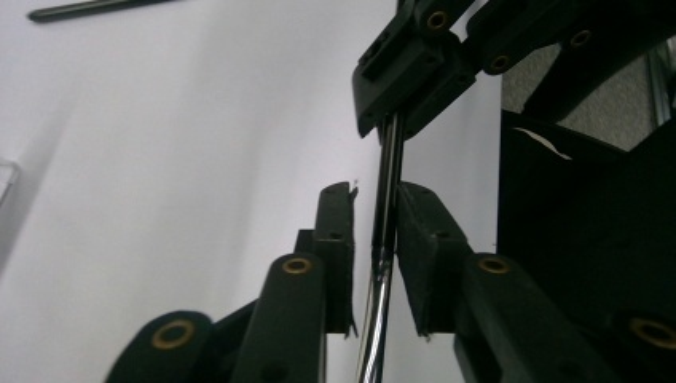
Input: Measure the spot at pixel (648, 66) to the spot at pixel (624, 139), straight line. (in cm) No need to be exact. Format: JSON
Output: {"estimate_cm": 26}
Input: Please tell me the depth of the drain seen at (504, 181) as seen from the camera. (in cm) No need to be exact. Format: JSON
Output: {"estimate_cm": null}
